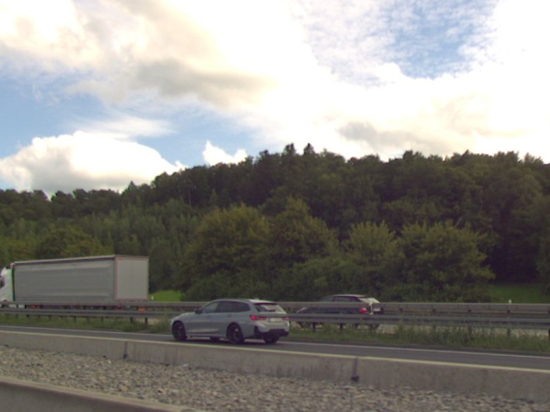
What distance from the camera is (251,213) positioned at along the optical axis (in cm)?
6109

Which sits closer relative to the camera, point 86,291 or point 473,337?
point 473,337

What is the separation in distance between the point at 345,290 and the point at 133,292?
13.8m

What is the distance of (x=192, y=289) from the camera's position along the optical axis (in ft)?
204

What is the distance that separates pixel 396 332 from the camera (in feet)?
81.2

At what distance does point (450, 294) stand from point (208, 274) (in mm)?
24056

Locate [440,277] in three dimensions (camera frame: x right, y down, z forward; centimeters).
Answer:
(1024, 427, 4314)

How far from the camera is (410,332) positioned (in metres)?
22.6

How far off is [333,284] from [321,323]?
90.1ft

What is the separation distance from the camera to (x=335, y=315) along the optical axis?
2117 centimetres

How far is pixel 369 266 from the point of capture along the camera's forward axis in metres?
49.4

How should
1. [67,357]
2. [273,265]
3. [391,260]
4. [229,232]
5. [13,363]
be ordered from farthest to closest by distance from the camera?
[229,232], [273,265], [391,260], [67,357], [13,363]

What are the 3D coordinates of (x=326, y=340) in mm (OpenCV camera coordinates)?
(1553, 3918, 20986)

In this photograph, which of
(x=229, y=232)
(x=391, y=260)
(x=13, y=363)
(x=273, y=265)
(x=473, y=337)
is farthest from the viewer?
(x=229, y=232)

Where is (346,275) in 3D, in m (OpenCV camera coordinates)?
(4.81, 4.60, 47.63)

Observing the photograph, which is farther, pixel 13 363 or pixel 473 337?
pixel 473 337

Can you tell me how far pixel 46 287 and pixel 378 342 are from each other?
3492cm

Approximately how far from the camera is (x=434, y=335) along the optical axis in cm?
2194

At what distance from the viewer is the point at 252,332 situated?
72.3ft

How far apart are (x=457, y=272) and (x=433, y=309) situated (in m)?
23.9

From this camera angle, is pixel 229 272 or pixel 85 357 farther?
pixel 229 272

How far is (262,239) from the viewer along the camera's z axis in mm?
57025

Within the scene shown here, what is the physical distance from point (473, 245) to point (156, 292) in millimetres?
20284
